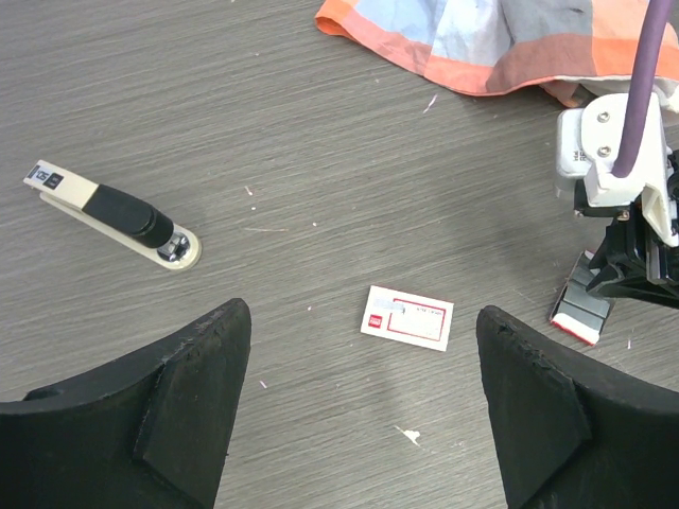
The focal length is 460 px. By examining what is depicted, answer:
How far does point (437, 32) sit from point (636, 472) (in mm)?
428

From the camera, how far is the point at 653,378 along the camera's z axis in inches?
13.60

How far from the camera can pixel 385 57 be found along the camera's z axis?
17.27 inches

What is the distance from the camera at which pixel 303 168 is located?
41.3cm

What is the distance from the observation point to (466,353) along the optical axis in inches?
14.15

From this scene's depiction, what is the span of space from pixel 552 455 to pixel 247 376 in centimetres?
30.9

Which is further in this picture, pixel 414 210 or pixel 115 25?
pixel 115 25

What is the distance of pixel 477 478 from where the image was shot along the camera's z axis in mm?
334

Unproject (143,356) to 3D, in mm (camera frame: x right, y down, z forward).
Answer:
(-41, 21, 98)

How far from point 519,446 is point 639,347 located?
12.64 inches

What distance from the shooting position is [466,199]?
1.297 feet

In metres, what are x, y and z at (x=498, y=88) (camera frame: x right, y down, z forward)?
(0.136, -0.142, 0.382)

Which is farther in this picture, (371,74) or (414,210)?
(371,74)

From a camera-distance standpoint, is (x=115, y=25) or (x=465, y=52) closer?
(x=465, y=52)

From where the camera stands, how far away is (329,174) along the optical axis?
1.344 ft

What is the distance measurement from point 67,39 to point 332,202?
31.5 centimetres

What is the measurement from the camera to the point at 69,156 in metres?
0.429
